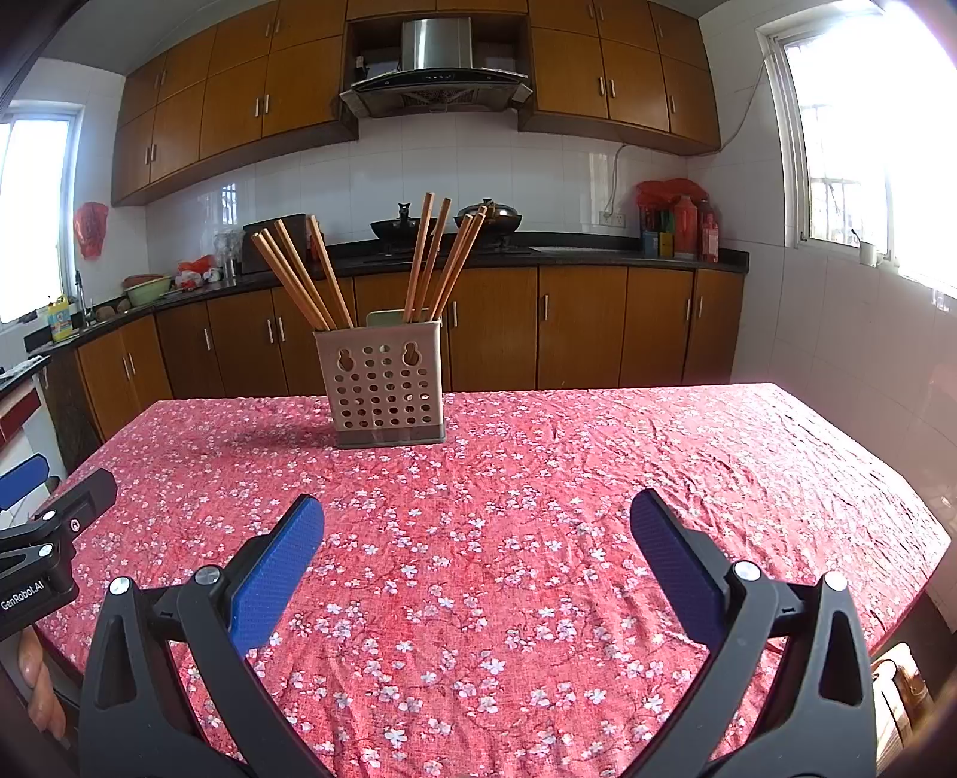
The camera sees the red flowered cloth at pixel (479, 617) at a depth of 8.5 in.
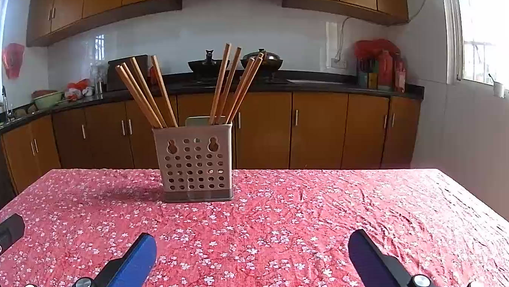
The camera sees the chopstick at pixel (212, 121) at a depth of 14.2 in.
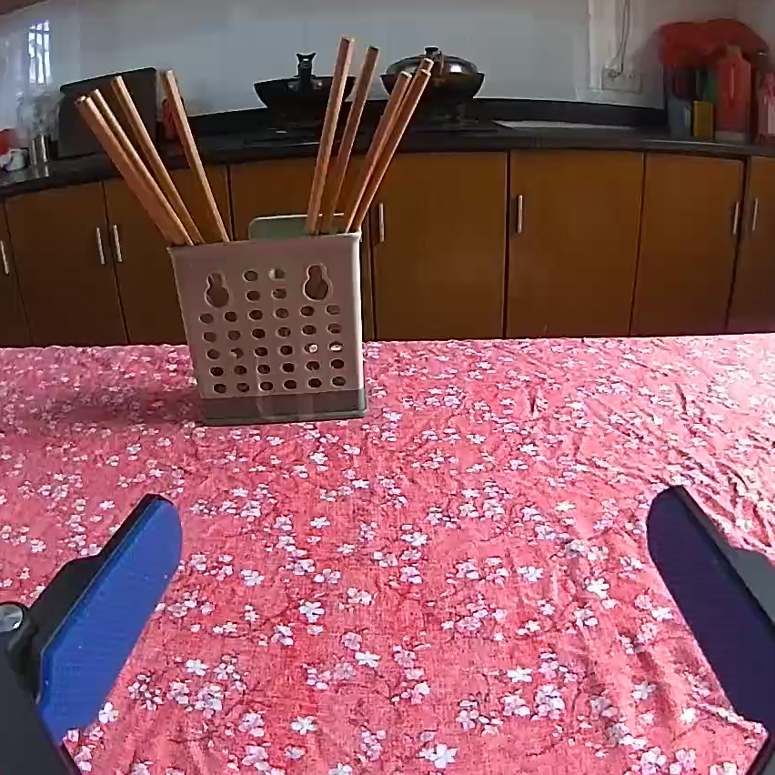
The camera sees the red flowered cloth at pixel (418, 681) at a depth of 8.5 in.
